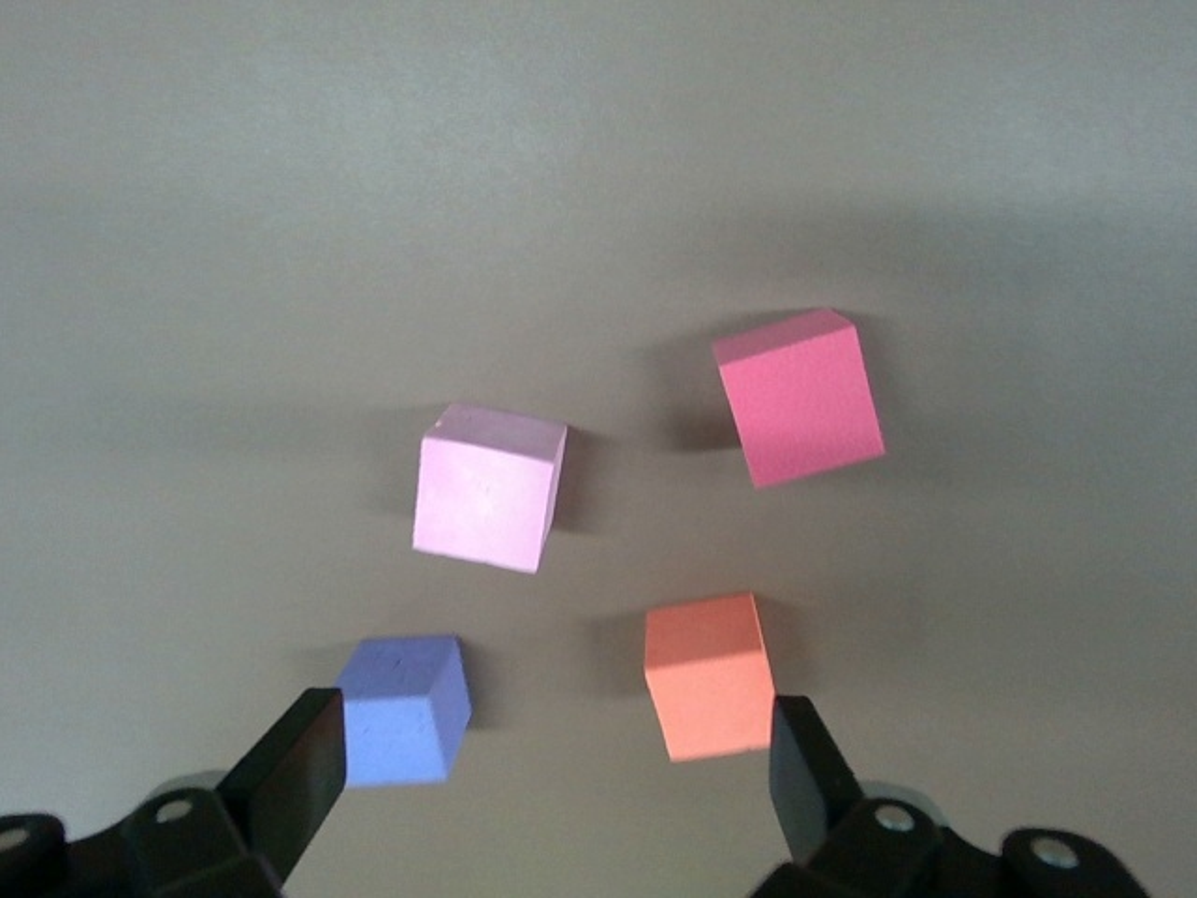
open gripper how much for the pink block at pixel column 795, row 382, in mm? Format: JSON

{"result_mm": 57}

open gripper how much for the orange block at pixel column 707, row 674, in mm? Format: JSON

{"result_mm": 61}

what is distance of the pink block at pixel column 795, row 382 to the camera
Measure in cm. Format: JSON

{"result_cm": 31.2}

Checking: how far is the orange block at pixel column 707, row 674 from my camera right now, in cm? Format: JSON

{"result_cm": 36.9}

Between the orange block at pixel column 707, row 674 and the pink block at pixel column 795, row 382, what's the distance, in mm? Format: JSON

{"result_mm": 157}

